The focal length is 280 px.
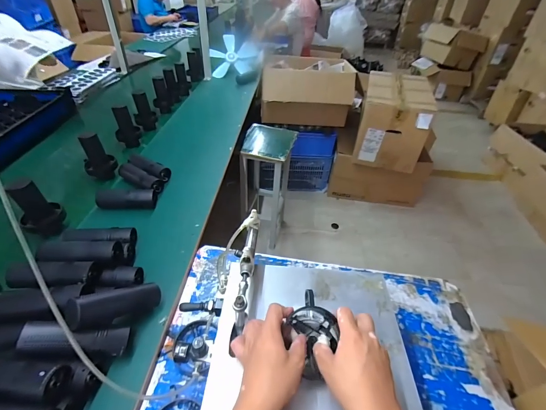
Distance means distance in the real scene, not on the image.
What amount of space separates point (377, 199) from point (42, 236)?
186.4cm

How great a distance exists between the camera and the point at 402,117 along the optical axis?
5.183 ft

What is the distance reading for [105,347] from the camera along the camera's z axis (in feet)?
1.683

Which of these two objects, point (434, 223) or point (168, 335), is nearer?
point (168, 335)

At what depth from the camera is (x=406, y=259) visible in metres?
1.710

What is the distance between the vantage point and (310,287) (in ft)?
1.725

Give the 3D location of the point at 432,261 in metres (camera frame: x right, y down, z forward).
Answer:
(0.958, 0.339, 1.709)

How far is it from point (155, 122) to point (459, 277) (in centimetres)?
187.0

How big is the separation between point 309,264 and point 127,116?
923 mm

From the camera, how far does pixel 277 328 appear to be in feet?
1.283

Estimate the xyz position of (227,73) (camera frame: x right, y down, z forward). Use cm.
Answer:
(-32.3, -93.1, 201.0)

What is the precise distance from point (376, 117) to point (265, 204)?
923 millimetres

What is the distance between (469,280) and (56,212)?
199.4cm

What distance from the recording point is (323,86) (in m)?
1.756

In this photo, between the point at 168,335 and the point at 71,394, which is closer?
the point at 71,394

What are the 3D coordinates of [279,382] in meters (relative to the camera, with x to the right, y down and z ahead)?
(0.007, 0.213, 0.341)

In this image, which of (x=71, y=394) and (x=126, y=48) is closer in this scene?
(x=71, y=394)

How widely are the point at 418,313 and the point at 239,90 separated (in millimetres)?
1677

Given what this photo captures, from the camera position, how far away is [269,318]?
0.402 meters

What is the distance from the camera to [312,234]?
1.826m

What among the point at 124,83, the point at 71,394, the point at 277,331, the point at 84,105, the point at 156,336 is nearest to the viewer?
the point at 277,331

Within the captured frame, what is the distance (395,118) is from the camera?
5.226ft

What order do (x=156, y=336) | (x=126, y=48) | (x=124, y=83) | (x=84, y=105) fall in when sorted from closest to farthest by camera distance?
(x=156, y=336), (x=84, y=105), (x=124, y=83), (x=126, y=48)
